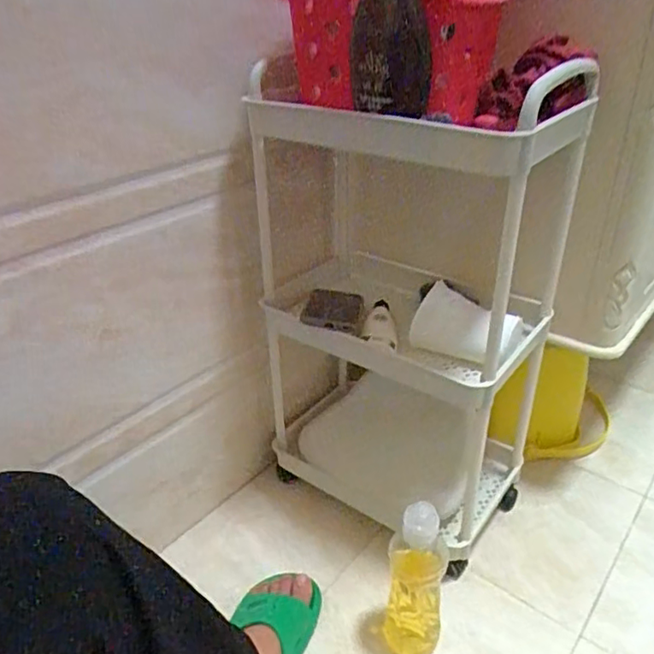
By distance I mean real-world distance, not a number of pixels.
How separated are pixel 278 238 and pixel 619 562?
68.9 cm

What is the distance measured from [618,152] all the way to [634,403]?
0.66 m

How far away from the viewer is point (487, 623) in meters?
0.77

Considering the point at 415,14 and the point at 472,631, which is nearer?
the point at 415,14

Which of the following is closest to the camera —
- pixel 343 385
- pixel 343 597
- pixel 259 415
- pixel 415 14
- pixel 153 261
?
pixel 415 14

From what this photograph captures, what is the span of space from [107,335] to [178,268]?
0.416 feet

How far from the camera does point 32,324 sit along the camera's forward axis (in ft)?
2.02

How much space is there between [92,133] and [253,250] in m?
0.29

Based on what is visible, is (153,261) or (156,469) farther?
(156,469)

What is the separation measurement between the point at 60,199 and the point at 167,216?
12.7 centimetres

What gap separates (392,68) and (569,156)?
22.4cm

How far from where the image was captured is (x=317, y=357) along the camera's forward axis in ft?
3.44

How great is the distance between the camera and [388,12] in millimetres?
511

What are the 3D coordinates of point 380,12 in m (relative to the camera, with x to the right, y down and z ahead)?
(0.046, -0.272, 0.500)

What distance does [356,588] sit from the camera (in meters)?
0.82

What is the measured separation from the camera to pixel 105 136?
65.7 centimetres

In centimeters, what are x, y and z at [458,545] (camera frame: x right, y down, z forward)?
(18.0, 29.9, 78.9)

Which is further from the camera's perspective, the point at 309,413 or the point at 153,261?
the point at 309,413

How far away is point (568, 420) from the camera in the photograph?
98.8 cm

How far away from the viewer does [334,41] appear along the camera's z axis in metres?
0.73

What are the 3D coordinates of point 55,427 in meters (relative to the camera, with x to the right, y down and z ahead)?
(-0.316, 0.117, 0.673)

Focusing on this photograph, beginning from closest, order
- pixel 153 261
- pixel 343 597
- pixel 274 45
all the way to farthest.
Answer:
1. pixel 274 45
2. pixel 153 261
3. pixel 343 597

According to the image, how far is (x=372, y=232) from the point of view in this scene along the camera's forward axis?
2.757 feet
